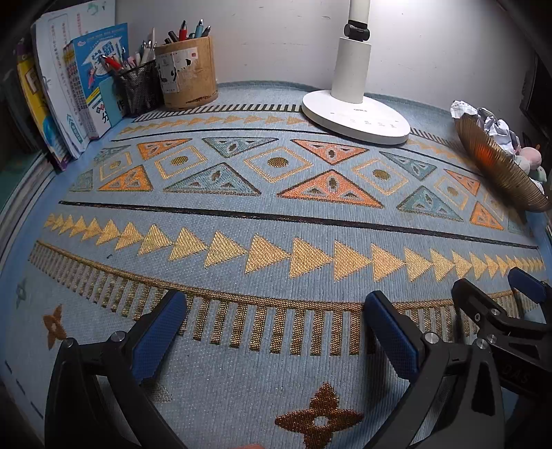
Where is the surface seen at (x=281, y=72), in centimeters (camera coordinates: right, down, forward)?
(1.4, -27.7, 29.6)

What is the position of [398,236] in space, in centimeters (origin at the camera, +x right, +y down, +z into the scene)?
(9.3, 0.4, 13.9)

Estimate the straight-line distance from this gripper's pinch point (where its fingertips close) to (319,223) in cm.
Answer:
5.3

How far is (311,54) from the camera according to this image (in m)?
0.262

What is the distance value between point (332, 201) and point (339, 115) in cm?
13.6

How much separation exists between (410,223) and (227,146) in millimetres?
186

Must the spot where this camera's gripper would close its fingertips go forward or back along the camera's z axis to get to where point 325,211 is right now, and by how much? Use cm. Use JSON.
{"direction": "forward", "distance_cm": 2.1}

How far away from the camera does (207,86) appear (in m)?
0.267

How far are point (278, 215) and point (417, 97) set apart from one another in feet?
1.261

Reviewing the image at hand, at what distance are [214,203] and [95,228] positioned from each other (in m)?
0.118

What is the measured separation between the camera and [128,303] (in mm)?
107

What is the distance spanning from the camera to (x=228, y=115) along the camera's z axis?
0.826ft

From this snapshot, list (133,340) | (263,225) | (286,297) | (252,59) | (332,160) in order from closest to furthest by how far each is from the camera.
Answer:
1. (133,340)
2. (286,297)
3. (263,225)
4. (332,160)
5. (252,59)

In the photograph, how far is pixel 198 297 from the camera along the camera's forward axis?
0.113m

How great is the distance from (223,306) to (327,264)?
6.7 centimetres

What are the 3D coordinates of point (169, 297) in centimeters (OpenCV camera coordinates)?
(-5.3, 3.4, 9.5)

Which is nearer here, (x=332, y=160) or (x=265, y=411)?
(x=265, y=411)

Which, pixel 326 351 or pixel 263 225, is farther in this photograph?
pixel 263 225

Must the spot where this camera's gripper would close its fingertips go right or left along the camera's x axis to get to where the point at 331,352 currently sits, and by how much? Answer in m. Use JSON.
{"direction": "right", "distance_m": 0.030}

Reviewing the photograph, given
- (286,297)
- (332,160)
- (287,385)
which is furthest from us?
(332,160)

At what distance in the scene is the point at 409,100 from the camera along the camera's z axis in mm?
284

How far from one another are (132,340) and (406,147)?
0.311 metres

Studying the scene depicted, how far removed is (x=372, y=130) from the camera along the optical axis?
0.668ft

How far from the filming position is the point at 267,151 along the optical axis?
19.8 cm

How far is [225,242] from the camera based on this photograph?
13.6 centimetres

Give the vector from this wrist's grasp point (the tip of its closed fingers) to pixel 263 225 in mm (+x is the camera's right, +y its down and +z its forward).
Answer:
(-7, -38, 14)

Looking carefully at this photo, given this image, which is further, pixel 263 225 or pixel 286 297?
pixel 263 225
